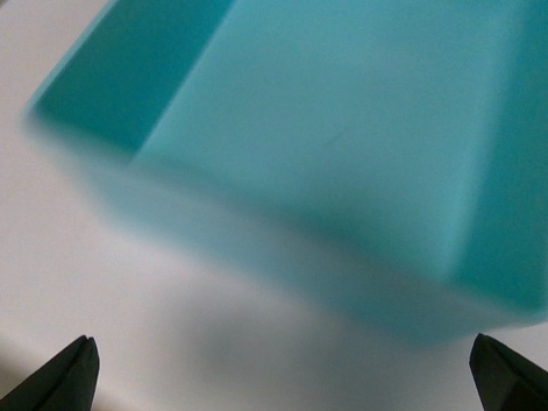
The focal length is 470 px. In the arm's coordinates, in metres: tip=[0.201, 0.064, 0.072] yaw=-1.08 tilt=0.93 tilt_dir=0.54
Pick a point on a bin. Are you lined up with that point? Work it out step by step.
Bin: pixel (351, 108)
Going straight down, the gripper lands at: (262, 401)
Gap right in the image ≈ 0.065 m
Gap up in the image ≈ 0.200 m
Image right, in the arm's axes = (cos(yaw), sin(yaw)) = (cos(-1.08), sin(-1.08)) = (0.471, -0.882)
Image up, in the arm's axes = (-sin(yaw), cos(yaw)) = (0.882, 0.471)
Move = gap right · image right + gap up · image up = 0.065 · (0.471, -0.882) + 0.200 · (0.882, 0.471) = (0.207, 0.037) m
Goal = tip + move = (0.201, 0.064) + (0.207, 0.037) = (0.408, 0.101) m
Distance to move = √(0.207² + 0.037²) = 0.210 m
Lined up (within 0.02 m)? 0.210 ≥ 0.02, so no
